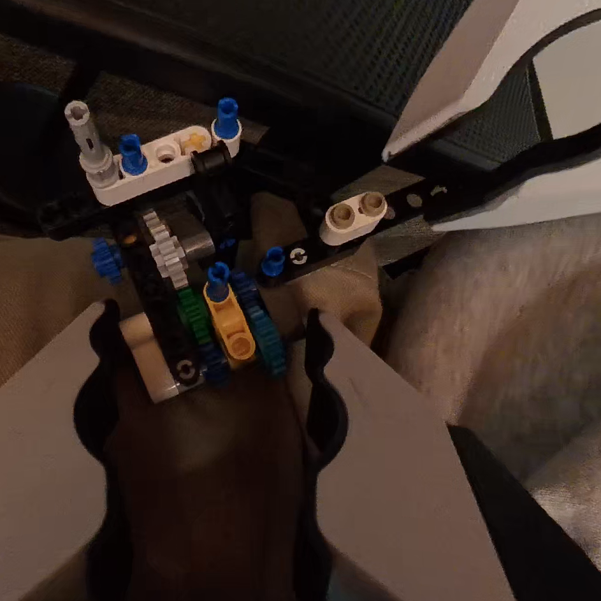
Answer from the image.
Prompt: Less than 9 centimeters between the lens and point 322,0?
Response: No.

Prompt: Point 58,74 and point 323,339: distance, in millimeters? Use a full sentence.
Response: A straight line from point 58,74 to point 323,339 would be 944 millimeters long.

